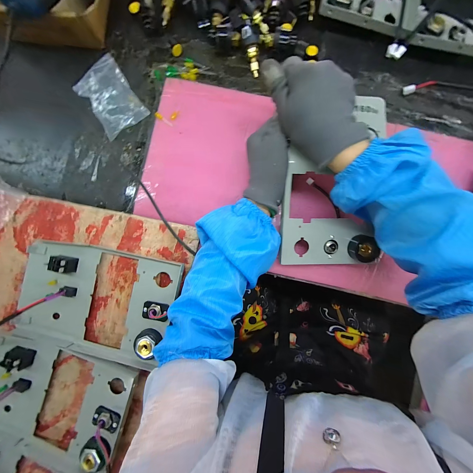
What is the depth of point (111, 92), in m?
0.315
